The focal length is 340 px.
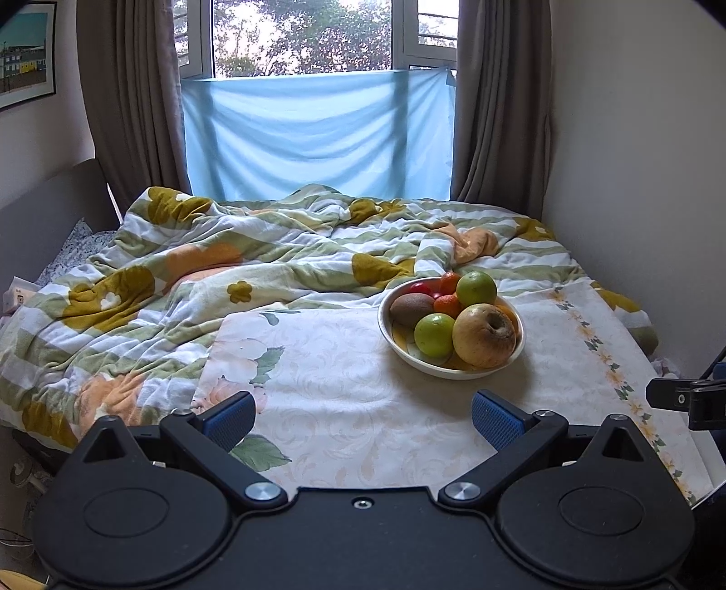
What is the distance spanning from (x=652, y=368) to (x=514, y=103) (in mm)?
1324

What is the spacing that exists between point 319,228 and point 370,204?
26.7 cm

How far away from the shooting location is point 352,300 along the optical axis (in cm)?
83.5

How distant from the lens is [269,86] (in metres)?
1.236

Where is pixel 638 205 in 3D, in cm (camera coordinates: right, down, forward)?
(88.3, -35.9, 77.1)

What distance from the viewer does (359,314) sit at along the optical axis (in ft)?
1.621

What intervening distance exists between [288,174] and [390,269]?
95.2 centimetres

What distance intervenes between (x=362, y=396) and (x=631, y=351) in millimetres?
421

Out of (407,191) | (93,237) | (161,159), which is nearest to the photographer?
(93,237)

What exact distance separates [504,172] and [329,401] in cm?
146.0

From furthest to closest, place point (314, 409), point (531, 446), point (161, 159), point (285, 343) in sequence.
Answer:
1. point (161, 159)
2. point (285, 343)
3. point (314, 409)
4. point (531, 446)

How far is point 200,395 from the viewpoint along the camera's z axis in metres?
0.365

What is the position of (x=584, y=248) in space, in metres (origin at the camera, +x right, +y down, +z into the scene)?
(0.872, -0.272, 1.111)

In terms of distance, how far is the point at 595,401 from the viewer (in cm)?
35.0

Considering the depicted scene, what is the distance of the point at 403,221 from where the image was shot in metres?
1.163

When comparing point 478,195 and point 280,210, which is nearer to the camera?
point 280,210

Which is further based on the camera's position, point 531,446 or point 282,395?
point 282,395

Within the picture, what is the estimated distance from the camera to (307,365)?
0.414m

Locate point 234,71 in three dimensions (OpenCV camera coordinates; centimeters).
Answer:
(-59.6, -114.5, 118.3)

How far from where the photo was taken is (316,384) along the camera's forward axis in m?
0.389

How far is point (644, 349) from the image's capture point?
588mm

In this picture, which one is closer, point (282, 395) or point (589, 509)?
point (589, 509)

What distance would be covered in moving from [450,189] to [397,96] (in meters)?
0.524
